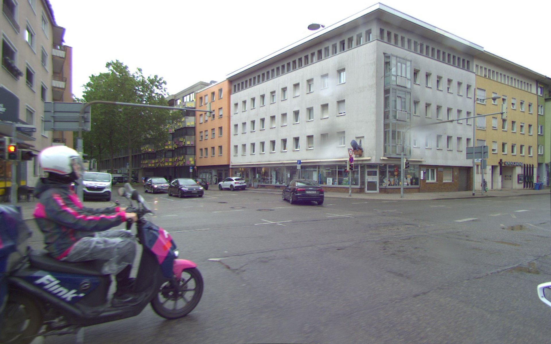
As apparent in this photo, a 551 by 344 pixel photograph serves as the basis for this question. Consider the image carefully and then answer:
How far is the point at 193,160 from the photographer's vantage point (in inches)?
1983

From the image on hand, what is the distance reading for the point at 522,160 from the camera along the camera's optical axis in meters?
39.7

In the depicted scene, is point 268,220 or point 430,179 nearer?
point 268,220

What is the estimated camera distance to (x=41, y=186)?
8.49 ft

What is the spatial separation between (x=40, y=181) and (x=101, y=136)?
6376 cm

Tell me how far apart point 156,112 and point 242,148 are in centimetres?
1677

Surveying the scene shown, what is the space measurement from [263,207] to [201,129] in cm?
3774

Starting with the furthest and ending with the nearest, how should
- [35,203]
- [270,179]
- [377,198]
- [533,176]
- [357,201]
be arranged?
[533,176] > [270,179] > [377,198] > [357,201] > [35,203]

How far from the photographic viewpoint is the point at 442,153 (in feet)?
98.4

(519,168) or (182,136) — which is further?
(182,136)

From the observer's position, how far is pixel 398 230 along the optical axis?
7593 mm

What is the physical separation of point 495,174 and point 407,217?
35093 millimetres

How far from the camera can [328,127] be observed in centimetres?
2847

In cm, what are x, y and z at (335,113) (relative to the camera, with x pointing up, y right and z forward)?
(577, 573, 2787)

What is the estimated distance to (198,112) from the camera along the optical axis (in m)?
48.6

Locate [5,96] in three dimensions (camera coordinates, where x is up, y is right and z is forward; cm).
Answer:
(334, -1224, 1270)

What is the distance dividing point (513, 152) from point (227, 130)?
39764 millimetres

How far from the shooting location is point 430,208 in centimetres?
1255

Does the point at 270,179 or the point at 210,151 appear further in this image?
the point at 210,151

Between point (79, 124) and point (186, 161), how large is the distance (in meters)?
36.9

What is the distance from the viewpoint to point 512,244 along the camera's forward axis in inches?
241

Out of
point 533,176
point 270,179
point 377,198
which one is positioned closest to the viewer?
point 377,198

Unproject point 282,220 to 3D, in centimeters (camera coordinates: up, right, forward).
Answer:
(-148, 17, 941)
